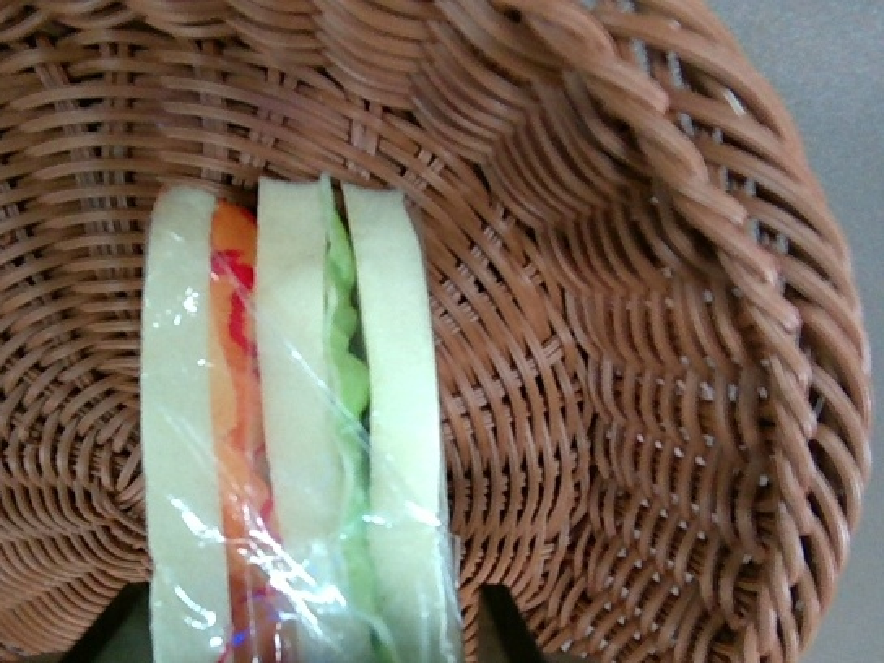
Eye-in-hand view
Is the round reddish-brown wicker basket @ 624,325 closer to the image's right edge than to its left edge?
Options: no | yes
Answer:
yes
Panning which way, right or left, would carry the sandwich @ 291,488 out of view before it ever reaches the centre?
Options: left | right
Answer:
right
